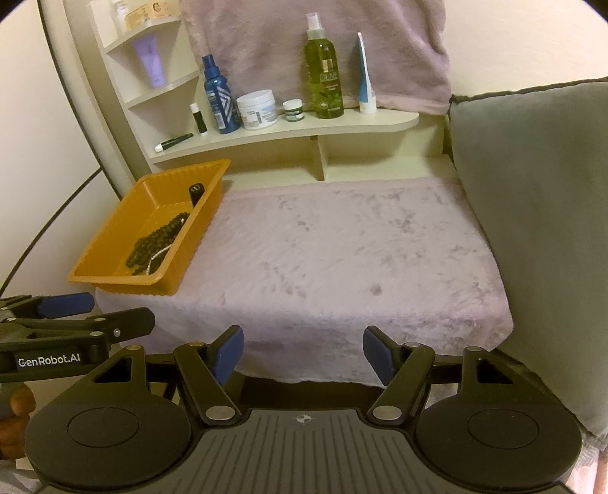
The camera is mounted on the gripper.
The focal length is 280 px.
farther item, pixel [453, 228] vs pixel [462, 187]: Pixel [462, 187].
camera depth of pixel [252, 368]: 43.5 cm.
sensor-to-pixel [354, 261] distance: 33.8 cm.
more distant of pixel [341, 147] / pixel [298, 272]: Pixel [341, 147].
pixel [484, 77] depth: 35.7 cm.
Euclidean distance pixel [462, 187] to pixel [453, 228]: 11.0 cm.
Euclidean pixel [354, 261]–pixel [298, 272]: 6.9 cm.
